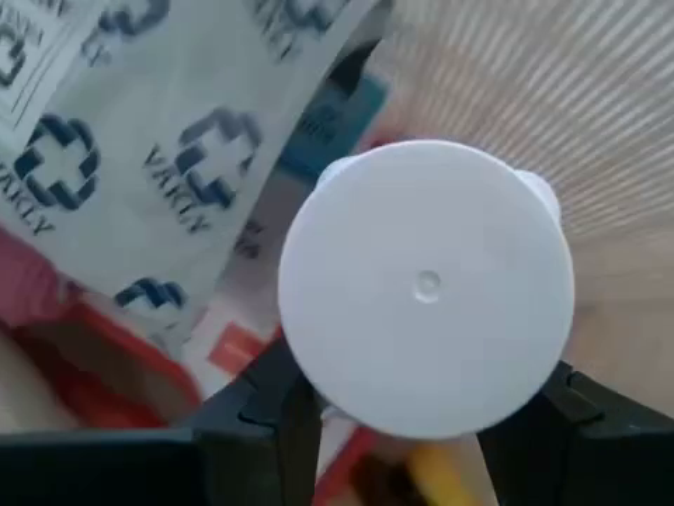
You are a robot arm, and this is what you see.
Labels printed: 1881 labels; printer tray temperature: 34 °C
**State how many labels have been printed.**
1881 labels have been printed.

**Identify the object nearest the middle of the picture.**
It is a round white plastic lid or cap with a small circular dimple at its center.

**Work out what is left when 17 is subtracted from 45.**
28 is left.

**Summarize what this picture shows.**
A round white plastic lid is seen close up between black gripper fingers, with printed white packaging and blurry red, teal and yellow items behind it on a wood-toned surface.

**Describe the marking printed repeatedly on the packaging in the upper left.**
It has a dark blue logo of linked segments around a cross-shaped gap, with the word VAKLY beside it.

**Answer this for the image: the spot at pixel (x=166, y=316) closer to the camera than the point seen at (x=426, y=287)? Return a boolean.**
false

